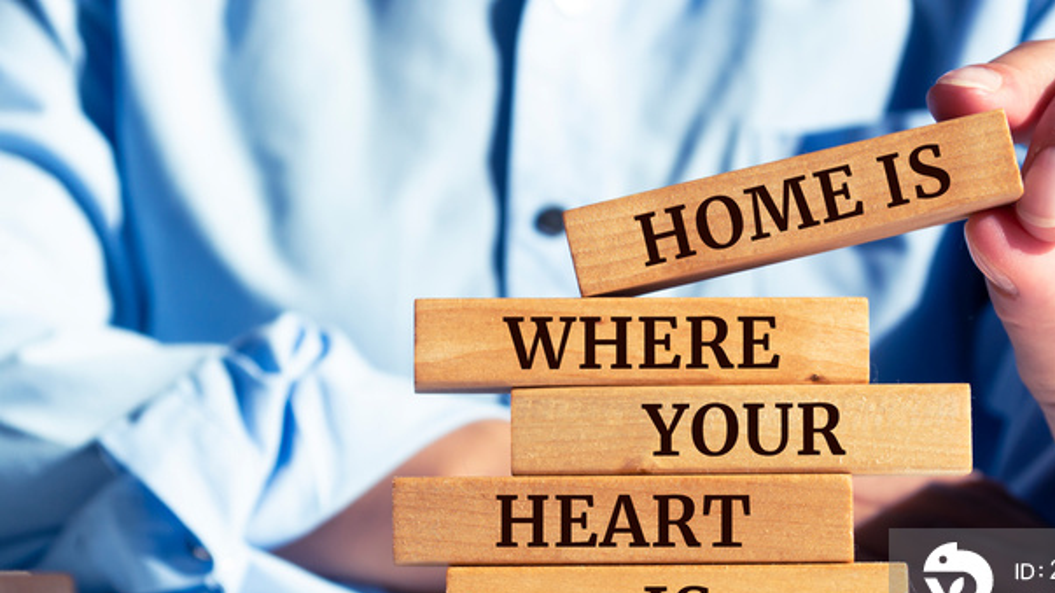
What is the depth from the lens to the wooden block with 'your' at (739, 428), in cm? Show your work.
Opposite edges: (513, 428), (972, 428)
Real size parallel to the image plane: about 7.6 cm
Size in pixels = 972 - 513 = 459 px
Focal length: about 2560 px
Distance = focal length * real size / size in pixels = 2560 * 7.6 / 459 = 42.4 cm
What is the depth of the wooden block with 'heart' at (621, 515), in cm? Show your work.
Opposite edges: (393, 523), (853, 517)
Real size parallel to the image plane: about 7.6 cm
Size in pixels = sqrt((853 - 393)^2 + (523 - 517)^2) = 460 px
Distance = focal length * real size / size in pixels = 2560 * 7.6 / 460 = 42.3 cm
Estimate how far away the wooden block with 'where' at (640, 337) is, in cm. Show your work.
Opposite edges: (413, 346), (870, 340)
Real size parallel to the image plane: about 7.6 cm
Size in pixels = sqrt((870 - 413)^2 + (346 - 340)^2) = 457 px
Distance = focal length * real size / size in pixels = 2560 * 7.6 / 457 = 42.6 cm
